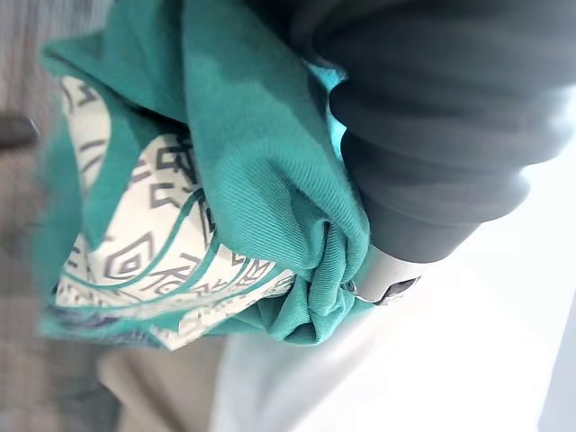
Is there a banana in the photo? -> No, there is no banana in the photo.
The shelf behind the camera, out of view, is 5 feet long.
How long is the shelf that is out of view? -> 5 feet
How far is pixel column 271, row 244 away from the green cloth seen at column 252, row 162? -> 0.8 in.
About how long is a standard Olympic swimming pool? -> 50 meters
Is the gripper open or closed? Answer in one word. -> Closed
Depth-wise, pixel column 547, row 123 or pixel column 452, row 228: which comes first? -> Pixel column 547, row 123.
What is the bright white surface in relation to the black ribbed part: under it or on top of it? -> Under it
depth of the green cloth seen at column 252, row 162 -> 2.5 in.
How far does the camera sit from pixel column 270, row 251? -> 2.8 in.
